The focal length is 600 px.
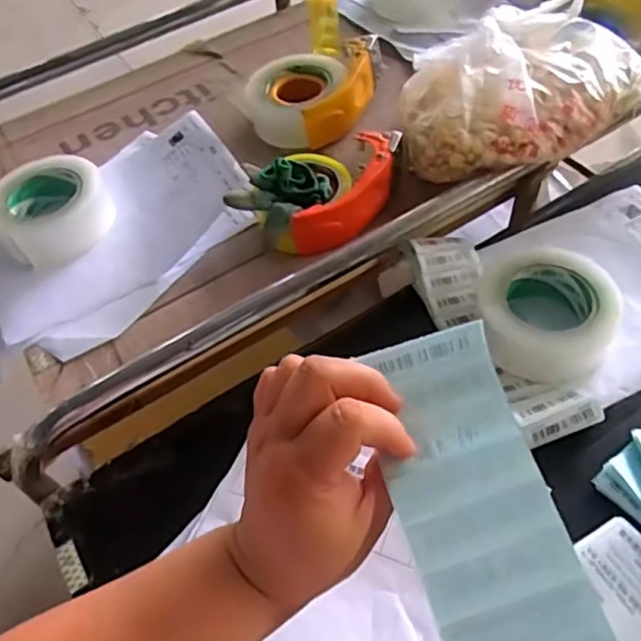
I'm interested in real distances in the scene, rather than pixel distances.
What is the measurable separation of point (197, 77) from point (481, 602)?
792 mm

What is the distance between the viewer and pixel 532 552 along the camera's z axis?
0.275 metres

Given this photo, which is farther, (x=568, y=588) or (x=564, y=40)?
(x=564, y=40)

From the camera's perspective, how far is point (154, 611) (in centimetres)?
29.5

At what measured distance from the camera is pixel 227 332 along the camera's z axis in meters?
0.547

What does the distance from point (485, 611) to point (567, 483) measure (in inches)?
10.54

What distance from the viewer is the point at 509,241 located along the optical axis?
65.7cm

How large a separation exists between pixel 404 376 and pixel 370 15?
30.38 inches

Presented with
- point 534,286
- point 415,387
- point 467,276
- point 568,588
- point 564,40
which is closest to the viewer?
point 568,588

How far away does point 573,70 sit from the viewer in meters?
0.619

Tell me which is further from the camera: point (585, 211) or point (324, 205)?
point (585, 211)

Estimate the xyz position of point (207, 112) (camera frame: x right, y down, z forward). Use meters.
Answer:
(-0.151, -0.277, 0.804)

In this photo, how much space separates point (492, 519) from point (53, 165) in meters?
0.613

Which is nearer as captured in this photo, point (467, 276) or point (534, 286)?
point (534, 286)

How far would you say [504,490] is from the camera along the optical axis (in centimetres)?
28.7

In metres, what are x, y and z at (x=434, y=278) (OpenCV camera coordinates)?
(0.116, -0.043, 0.616)

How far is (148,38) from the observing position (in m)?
0.935

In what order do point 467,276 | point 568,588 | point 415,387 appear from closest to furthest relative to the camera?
point 568,588 < point 415,387 < point 467,276

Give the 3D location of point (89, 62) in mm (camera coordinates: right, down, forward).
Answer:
(-346, -386, 904)

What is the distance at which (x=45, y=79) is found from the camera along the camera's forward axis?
0.877 meters

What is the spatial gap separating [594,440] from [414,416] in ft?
0.941

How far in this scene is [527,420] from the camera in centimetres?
50.0

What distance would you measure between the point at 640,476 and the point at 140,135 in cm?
68.4
